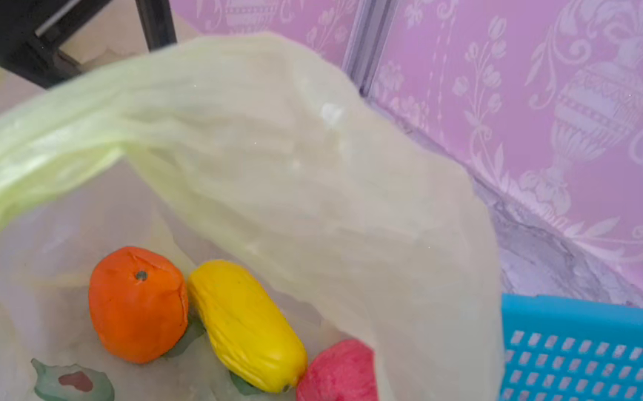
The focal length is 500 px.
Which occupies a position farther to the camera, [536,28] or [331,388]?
[536,28]

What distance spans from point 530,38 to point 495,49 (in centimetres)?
4.1

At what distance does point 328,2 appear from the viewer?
0.759 metres

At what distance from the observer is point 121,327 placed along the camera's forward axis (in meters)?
0.314

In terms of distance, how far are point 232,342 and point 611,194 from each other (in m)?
0.460

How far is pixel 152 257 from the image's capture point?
341 mm

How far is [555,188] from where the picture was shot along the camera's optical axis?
0.658 m

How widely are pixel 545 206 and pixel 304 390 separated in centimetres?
44.5

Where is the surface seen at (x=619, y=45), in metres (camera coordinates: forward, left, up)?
(0.595, -0.280, 0.138)

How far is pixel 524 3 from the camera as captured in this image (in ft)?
2.169

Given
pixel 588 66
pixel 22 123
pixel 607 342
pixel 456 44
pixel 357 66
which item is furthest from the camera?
pixel 357 66

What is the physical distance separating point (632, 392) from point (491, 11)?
45.9 centimetres

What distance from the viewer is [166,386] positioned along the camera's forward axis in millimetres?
331

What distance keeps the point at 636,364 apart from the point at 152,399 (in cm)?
30.9

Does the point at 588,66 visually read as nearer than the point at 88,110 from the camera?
No

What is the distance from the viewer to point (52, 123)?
0.091 meters

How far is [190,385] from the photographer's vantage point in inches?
13.34

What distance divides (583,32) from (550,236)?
0.658 feet

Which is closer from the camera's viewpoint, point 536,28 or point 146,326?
point 146,326

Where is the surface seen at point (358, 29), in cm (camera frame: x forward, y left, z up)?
(81.2, -4.4, 23.6)

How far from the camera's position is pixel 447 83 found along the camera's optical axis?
2.460 ft

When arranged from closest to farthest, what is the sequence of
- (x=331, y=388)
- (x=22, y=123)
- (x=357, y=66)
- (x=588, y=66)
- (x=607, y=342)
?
1. (x=22, y=123)
2. (x=331, y=388)
3. (x=607, y=342)
4. (x=588, y=66)
5. (x=357, y=66)

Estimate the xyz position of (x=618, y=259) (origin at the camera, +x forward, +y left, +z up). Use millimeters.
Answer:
(618, -301, -63)
